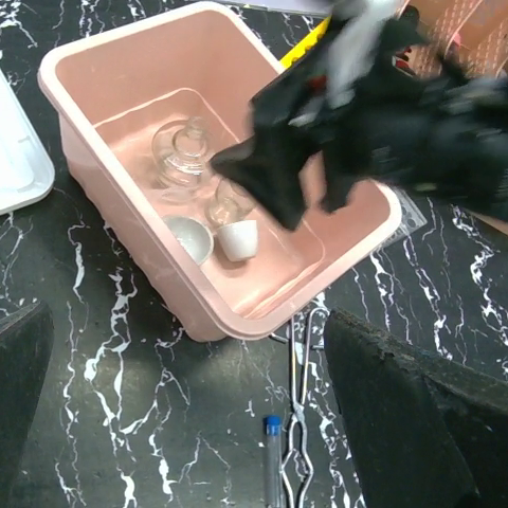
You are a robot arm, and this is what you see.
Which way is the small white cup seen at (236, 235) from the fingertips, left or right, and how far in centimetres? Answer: Estimate: 5 cm right.
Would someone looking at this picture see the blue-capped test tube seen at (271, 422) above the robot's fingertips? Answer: No.
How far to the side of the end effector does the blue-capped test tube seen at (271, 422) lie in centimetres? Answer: Around 8 cm right.
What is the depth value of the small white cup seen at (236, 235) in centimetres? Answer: Roughly 48 cm.
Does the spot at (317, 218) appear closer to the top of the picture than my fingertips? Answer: Yes.
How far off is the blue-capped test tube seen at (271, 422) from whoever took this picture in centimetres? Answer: Maybe 44 cm.
